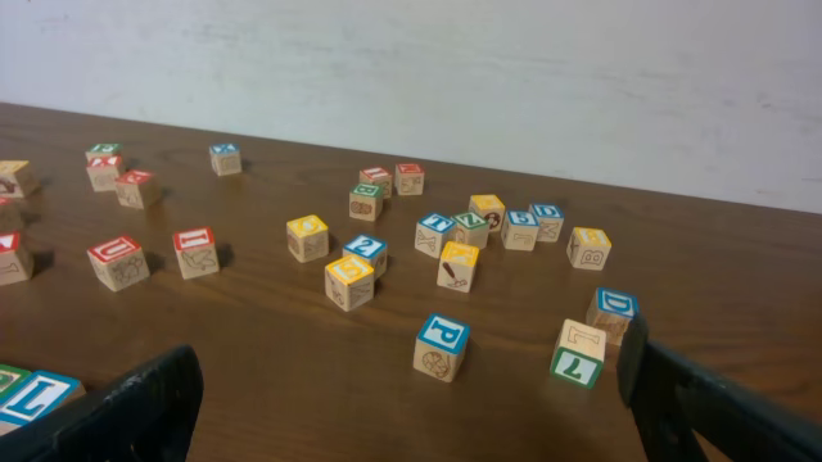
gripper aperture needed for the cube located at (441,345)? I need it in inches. 1.3 inches
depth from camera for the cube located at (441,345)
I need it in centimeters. 27.6 centimeters
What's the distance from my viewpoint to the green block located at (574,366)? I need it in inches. 11.3 inches
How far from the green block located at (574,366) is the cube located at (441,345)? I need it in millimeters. 96 millimeters
